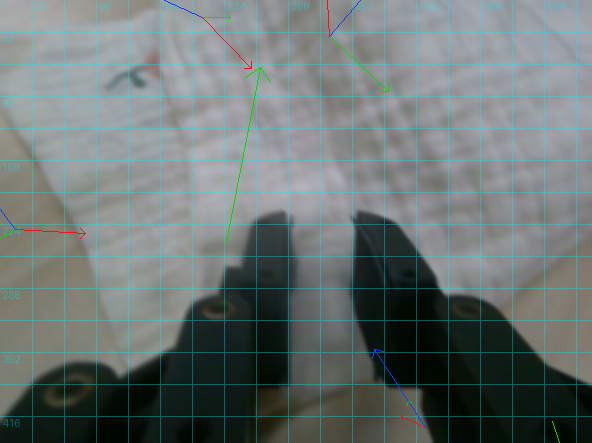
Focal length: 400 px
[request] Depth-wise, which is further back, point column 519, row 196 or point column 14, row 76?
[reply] point column 14, row 76
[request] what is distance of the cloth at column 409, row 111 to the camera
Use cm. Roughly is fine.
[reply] 12
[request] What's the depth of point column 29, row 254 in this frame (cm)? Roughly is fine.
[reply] 11
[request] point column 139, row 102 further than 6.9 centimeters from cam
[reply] Yes.
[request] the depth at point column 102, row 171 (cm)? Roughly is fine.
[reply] 12
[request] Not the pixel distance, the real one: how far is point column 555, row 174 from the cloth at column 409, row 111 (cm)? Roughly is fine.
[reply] 5
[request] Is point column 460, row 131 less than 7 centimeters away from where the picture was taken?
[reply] No.
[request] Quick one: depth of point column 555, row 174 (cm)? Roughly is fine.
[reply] 12
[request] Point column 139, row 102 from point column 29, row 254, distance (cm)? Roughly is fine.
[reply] 6
